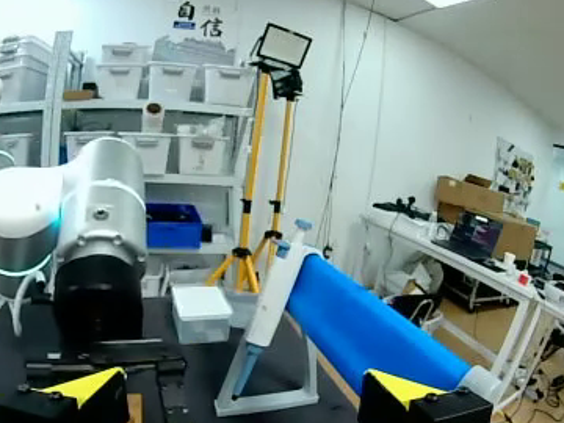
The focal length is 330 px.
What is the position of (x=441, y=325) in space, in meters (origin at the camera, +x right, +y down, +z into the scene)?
(1.169, 0.770, 2.089)

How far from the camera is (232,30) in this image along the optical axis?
2.217 meters

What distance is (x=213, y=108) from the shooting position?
1791mm

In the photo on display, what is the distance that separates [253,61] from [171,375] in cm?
171.7

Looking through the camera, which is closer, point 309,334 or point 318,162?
point 309,334

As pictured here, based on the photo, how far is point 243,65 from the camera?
2291 mm

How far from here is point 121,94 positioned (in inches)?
65.44

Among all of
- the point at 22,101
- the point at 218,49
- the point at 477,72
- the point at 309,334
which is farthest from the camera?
the point at 477,72

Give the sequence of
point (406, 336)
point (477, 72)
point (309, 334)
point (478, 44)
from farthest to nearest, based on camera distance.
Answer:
point (477, 72) → point (478, 44) → point (309, 334) → point (406, 336)

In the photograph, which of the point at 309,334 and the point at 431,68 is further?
the point at 431,68

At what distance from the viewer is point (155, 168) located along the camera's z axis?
169.8 centimetres

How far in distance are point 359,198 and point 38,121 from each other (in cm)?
262.7

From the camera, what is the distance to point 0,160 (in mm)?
373

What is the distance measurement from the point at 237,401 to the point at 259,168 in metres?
2.108

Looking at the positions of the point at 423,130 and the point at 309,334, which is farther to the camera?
the point at 423,130

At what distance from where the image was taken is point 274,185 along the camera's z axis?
2515 millimetres

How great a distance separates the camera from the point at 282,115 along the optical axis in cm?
243.6

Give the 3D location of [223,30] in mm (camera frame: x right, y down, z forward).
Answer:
(-396, -1373, 2194)

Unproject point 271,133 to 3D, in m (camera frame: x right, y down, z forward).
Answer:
(-0.068, -0.581, 2.428)

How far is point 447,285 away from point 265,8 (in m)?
3.017

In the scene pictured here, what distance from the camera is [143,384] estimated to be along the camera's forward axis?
1.444 ft

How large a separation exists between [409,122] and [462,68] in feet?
3.815

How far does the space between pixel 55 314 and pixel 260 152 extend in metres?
2.304
